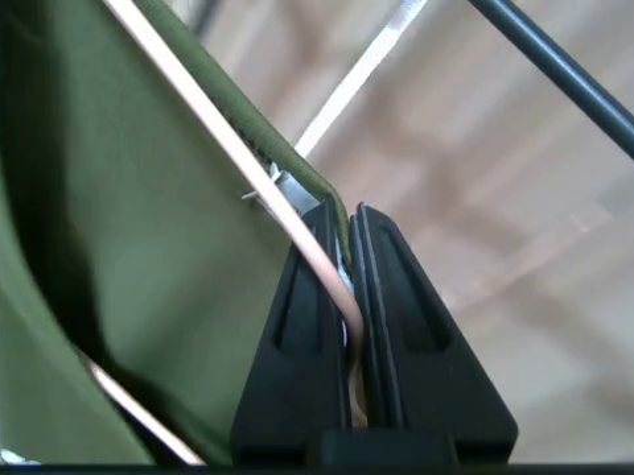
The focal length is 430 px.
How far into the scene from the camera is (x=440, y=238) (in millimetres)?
749

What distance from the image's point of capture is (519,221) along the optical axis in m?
0.67

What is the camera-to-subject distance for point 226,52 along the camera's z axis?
0.83 meters

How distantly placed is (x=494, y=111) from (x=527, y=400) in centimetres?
53.2

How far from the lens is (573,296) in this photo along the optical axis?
2.228 ft

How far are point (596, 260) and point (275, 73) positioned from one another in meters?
0.60

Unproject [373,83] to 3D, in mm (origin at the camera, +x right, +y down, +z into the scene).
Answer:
(90, -246, 682)

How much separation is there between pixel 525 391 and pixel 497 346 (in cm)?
10.5

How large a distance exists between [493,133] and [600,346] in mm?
391

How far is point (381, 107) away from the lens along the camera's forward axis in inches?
27.24

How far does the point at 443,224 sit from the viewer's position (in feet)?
2.42

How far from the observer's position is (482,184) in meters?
0.67

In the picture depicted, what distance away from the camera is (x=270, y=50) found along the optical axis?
2.432ft

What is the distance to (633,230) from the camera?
23.69 inches

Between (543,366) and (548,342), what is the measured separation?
5.2 centimetres

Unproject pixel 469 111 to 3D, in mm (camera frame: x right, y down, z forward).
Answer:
(228, -188, 638)

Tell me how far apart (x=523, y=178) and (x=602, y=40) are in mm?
200

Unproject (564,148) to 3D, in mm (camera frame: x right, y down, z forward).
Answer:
(349, -126, 599)

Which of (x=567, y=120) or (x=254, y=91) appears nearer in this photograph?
(x=567, y=120)
